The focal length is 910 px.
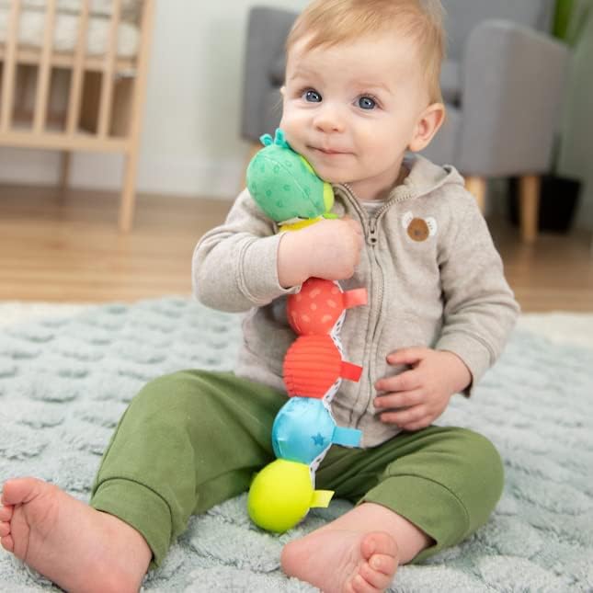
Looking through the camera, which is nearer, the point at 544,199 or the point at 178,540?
the point at 178,540

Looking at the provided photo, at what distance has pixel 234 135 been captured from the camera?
9.74ft

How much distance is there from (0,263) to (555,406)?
1.01 m

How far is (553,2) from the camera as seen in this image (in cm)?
275

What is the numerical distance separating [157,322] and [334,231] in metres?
0.65

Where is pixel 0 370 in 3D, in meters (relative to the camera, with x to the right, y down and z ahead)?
(-0.34, 0.09, 1.06)

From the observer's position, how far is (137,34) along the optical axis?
7.06 feet

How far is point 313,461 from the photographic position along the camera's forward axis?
753mm

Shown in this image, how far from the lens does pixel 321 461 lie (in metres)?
0.81

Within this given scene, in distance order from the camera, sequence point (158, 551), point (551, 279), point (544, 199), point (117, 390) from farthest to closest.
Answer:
point (544, 199)
point (551, 279)
point (117, 390)
point (158, 551)

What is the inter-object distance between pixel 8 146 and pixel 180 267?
1.13 metres

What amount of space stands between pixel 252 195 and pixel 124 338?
1.74 ft

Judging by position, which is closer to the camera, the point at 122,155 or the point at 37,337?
the point at 37,337

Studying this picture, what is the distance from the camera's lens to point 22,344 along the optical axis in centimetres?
117

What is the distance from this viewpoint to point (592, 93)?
10.2 feet

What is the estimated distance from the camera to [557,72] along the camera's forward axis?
8.45 ft

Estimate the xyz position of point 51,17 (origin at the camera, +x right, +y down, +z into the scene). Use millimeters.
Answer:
(-550, -624, 2047)

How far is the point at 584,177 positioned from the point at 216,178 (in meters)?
1.28

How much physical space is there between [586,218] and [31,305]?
232cm

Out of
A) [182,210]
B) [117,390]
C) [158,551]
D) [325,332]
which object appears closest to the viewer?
[158,551]

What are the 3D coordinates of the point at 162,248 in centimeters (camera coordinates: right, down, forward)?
(-29, -10, 197)

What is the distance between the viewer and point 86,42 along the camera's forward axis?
212 centimetres

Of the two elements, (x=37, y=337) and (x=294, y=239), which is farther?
(x=37, y=337)
